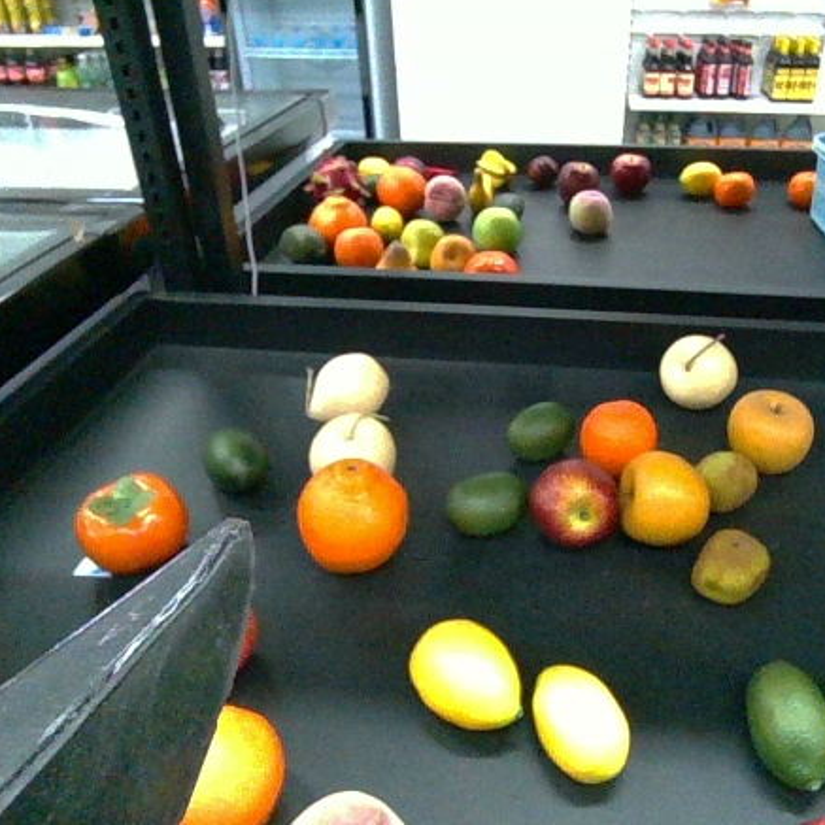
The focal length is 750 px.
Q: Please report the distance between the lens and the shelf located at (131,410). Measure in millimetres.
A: 909 mm.
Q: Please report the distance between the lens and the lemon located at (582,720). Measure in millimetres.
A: 507 mm.
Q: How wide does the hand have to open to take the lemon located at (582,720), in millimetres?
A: 60 mm
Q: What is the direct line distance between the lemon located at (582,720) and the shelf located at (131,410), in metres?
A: Best guess: 0.677 m.
